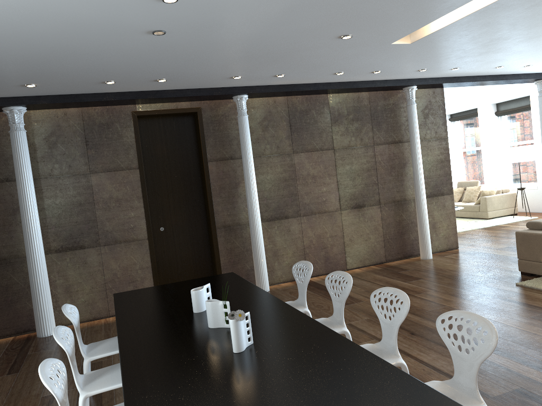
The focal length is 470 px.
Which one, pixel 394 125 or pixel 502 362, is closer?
pixel 502 362

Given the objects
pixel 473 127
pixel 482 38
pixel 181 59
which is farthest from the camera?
pixel 473 127

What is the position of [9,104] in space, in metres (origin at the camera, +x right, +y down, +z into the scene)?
(-3.15, -1.19, 5.67)

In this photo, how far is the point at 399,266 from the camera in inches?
300

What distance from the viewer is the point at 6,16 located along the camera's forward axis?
3272 millimetres

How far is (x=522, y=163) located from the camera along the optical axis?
12.6m

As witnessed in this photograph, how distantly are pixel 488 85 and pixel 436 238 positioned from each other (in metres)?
3.45

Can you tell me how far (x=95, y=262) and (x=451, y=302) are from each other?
4.61 metres

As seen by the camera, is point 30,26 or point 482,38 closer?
point 30,26

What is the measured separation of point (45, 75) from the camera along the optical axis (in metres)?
4.92

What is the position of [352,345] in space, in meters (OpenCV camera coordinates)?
(0.43, 0.76, 2.49)

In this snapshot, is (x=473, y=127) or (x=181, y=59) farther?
(x=473, y=127)

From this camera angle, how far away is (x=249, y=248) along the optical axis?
715 centimetres

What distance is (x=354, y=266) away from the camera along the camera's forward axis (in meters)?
7.77

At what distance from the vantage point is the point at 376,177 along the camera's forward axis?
7888mm

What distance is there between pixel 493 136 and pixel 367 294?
9.03 metres

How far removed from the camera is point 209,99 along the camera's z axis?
681 cm

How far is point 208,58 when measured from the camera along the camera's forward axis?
4.97m

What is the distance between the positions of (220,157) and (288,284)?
220 cm

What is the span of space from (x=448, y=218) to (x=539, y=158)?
5.00 metres

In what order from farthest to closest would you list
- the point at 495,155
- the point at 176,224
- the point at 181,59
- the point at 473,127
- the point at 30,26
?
the point at 473,127 → the point at 495,155 → the point at 176,224 → the point at 181,59 → the point at 30,26

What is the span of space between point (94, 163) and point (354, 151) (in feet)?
13.2

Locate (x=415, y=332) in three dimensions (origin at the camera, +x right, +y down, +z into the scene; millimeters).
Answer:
(1418, 1268, 4599)
